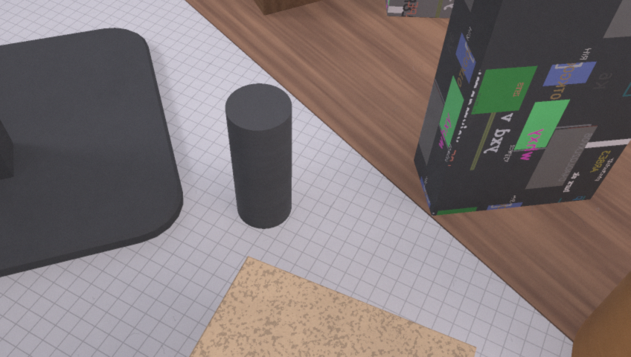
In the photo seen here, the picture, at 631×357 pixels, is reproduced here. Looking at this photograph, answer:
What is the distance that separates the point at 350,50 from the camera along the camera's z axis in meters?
0.395

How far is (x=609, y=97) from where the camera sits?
0.257 meters

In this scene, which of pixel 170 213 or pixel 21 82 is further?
pixel 21 82

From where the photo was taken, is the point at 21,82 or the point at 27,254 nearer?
the point at 27,254

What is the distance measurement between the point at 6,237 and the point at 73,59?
13.1cm

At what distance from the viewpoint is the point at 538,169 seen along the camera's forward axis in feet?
0.958

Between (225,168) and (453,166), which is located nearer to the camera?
(453,166)

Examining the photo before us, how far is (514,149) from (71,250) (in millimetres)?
217

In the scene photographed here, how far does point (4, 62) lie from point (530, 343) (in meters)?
0.340

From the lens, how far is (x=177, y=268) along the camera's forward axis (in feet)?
0.949

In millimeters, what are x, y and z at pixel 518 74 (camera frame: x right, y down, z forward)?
(82, -42, 237)

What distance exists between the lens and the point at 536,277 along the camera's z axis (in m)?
0.292

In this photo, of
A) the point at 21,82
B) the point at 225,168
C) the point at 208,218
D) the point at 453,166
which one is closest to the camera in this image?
the point at 453,166

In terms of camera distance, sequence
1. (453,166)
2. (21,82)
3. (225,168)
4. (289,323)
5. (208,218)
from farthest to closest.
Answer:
(21,82) → (225,168) → (208,218) → (453,166) → (289,323)

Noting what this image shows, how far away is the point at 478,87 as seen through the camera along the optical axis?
0.240 meters

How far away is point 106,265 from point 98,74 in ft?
0.430

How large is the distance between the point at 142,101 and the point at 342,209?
0.135 metres

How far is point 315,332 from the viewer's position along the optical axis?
0.219 m

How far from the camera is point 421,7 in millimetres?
413

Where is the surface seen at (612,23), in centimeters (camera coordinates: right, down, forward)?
(11.3, -5.9, 22.3)

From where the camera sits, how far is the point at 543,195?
312 millimetres

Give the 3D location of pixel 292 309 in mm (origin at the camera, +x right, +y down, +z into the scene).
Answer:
(-9, 50, 224)

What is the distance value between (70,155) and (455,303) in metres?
0.216
